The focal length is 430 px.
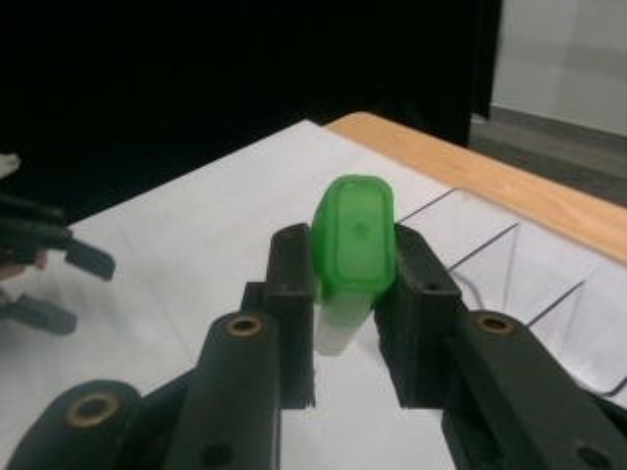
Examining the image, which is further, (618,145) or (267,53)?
(618,145)

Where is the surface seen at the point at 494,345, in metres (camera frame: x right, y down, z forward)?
(0.028, 0.017, 0.067)

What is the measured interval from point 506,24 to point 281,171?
159.4cm

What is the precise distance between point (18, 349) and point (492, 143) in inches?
70.09

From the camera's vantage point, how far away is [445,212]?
0.876ft

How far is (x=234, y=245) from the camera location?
42.3 cm

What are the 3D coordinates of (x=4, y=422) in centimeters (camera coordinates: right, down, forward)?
(-22.5, 13.6, 30.3)

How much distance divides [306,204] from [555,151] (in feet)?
5.023

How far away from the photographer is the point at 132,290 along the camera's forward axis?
1.299 feet

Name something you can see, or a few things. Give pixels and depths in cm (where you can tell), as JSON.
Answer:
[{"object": "green cap", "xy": [355, 235], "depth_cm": 8.8}, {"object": "clear box", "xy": [526, 284]}]

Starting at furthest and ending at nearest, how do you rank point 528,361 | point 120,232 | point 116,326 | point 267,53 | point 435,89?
point 435,89 > point 267,53 > point 120,232 > point 116,326 > point 528,361

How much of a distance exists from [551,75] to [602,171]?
418mm

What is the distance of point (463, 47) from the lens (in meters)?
1.324

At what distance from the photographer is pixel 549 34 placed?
1.565m

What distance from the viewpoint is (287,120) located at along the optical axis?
115.6 cm

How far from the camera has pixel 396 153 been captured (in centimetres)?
55.2

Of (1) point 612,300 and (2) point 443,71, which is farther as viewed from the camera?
(2) point 443,71

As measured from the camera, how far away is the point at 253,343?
6.6 centimetres
